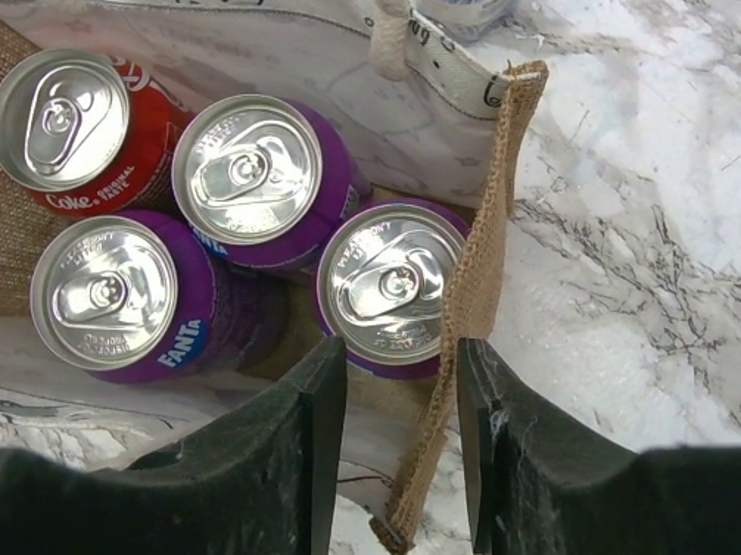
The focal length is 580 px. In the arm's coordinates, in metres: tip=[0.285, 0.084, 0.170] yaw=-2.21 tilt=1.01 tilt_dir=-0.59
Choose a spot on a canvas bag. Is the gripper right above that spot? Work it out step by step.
Canvas bag: at (221, 24)
Where the gripper would land: (415, 348)
Gap right in the picture ≈ -0.067 m
Gap up in the picture ≈ 0.113 m
Picture right, in the arm's axes = (cos(yaw), sin(yaw)) = (cos(-2.21), sin(-2.21)) = (-0.597, -0.803)
Picture up, in the arm's axes = (-sin(yaw), cos(yaw)) = (0.803, -0.597)
Move = gap right × picture right + gap up × picture up = -0.067 × (-0.597, -0.803) + 0.113 × (0.803, -0.597) = (0.131, -0.014) m
Target = tip + move = (0.285, 0.084) + (0.131, -0.014) = (0.416, 0.070) m
Distance to move = √(0.131² + (-0.014)²) = 0.132 m
Lined up (within 0.02 m)? 0.132 ≥ 0.02, so no
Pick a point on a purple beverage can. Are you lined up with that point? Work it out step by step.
Purple beverage can: at (391, 258)
Where the gripper would land: (415, 348)
Gap right in the picture ≈ -0.008 m
Gap up in the picture ≈ 0.030 m
Picture right, in the arm's axes = (cos(yaw), sin(yaw)) = (cos(-2.21), sin(-2.21)) = (-0.597, -0.803)
Picture up, in the arm's axes = (-sin(yaw), cos(yaw)) = (0.803, -0.597)
Move = gap right × picture right + gap up × picture up = -0.008 × (-0.597, -0.803) + 0.030 × (0.803, -0.597) = (0.029, -0.011) m
Target = tip + move = (0.285, 0.084) + (0.029, -0.011) = (0.314, 0.073) m
Distance to move = √(0.029² + (-0.011)²) = 0.031 m
Lined up (within 0.02 m)? 0.031 ≥ 0.02, so no
